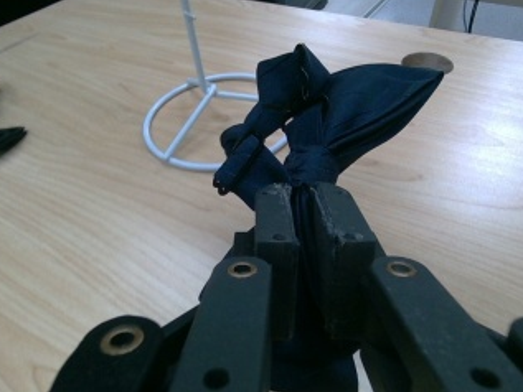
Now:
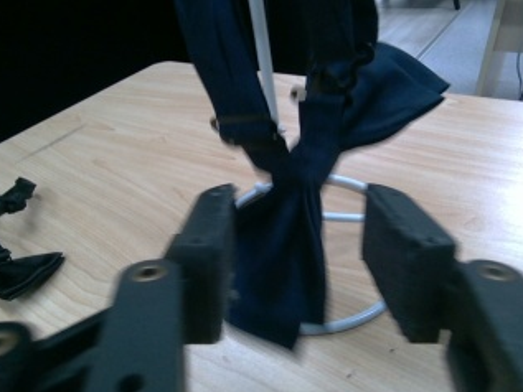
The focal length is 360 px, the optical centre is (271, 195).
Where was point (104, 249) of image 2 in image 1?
[60, 125]
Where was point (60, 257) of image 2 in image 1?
[22, 131]
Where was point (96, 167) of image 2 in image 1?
[50, 68]
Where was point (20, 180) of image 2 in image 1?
out of view
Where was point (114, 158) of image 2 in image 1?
[67, 62]
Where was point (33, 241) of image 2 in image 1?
out of view
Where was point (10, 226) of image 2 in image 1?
out of view
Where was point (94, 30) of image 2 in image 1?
out of view
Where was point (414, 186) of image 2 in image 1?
hidden
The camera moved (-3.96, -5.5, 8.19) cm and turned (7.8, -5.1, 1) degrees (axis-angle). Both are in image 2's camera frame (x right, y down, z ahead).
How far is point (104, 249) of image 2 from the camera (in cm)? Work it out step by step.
In image 1: (60, 125)
Lens distortion: small
With the camera's turn undone = (60, 125) rotated by (-7.8, 5.1, -1) degrees = (103, 180)
Shift in y = 180 − 249 = -69 px
Pixels from centre = 180 − 195 = -15 px
Depth = (focal length × move down − pixels from centre × move ahead) / shift = (360 × (-5.5) − (-15) × 8.19) / (-69) = (-1980 − (-122.85)) / (-69) = -1857.15 / (-69) = 26.9 cm
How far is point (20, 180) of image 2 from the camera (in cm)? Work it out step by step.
In image 1: out of view, so can't triangulate
Depth by eye ≈ 31.4 cm
